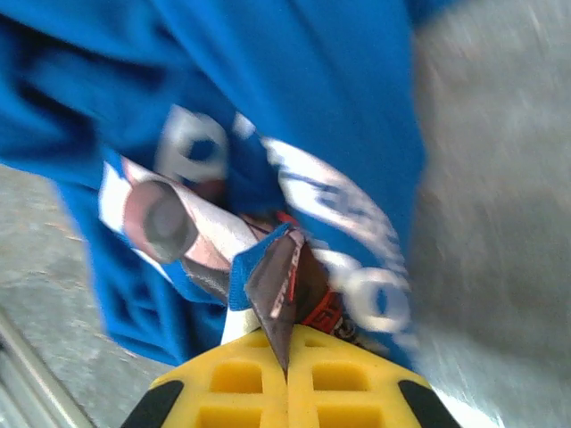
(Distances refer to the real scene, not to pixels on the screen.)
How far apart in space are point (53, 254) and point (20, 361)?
0.370ft

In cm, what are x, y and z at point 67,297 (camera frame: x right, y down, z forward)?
(-17.0, 6.6, 26.5)

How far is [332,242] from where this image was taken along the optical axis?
87mm

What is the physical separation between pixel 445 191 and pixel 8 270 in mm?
380

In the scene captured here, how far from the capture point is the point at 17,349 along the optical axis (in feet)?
1.015

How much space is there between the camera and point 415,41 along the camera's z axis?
0.132 meters

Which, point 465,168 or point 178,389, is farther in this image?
point 465,168

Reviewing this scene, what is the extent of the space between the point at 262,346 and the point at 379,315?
0.032 m

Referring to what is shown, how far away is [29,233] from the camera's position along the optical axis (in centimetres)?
30.1

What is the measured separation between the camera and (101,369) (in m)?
0.239

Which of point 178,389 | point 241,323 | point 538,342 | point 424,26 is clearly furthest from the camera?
point 424,26

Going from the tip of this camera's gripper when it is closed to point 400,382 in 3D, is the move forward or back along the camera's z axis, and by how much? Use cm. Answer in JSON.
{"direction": "back", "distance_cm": 3.1}

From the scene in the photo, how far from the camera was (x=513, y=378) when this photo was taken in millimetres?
114

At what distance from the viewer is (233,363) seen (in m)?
0.071

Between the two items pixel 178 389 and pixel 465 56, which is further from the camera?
pixel 465 56

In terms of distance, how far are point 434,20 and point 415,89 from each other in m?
0.026

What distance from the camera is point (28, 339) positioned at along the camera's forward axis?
0.977 ft

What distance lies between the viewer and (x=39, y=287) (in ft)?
0.946

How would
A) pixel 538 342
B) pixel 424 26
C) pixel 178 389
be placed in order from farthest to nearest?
pixel 424 26 > pixel 538 342 > pixel 178 389

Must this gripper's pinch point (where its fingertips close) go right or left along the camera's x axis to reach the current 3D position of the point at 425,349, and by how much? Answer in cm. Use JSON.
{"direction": "right", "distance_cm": 5.0}

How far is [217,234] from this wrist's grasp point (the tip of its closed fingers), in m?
0.035

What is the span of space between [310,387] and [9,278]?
1.217 ft

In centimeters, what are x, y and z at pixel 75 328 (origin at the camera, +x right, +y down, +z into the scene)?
(-16.0, 8.8, 25.8)

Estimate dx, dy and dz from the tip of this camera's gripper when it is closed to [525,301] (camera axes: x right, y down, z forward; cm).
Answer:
(7.7, -0.6, 2.0)

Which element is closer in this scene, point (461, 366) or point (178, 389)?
point (178, 389)

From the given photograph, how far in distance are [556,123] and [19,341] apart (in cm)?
40.7

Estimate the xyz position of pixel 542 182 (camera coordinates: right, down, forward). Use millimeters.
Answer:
(82, -9, 111)
